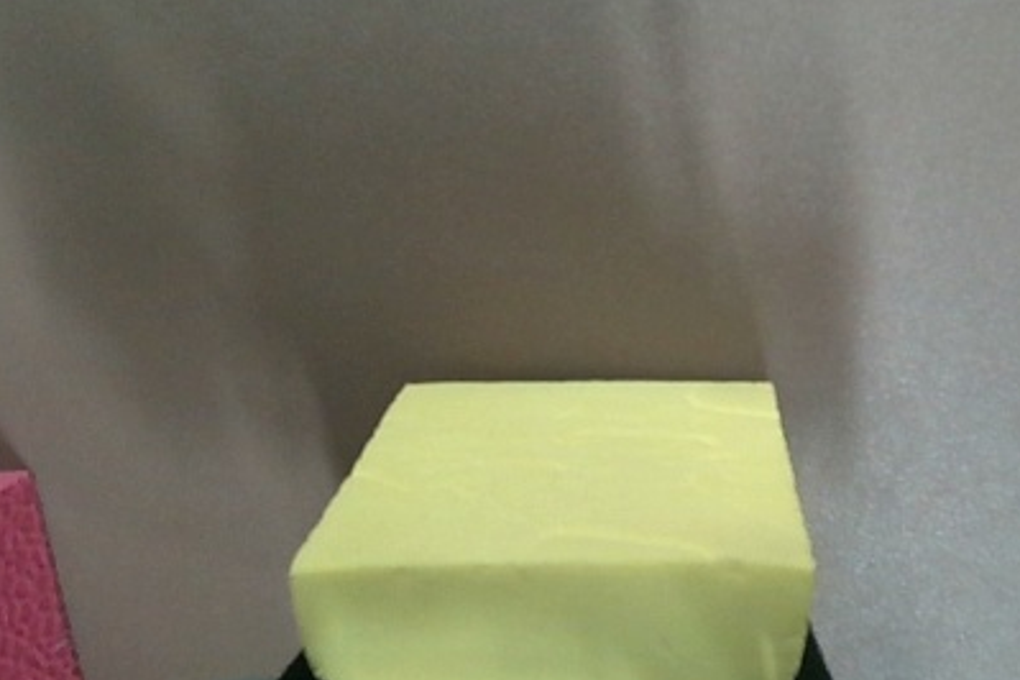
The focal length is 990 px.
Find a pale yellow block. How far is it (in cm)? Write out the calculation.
Pixel: (553, 579)
Endpoints: (305, 636), (803, 636)
Span in pixels = 803 - 305 = 498 px
True span ≈ 5.9 cm
Distance from the camera = focal length × true span / span in pixels = 990 × 5.9 / 498 = 11.7 cm
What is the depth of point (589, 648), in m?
0.116
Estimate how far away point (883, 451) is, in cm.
17.6
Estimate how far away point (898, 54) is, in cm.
16.1
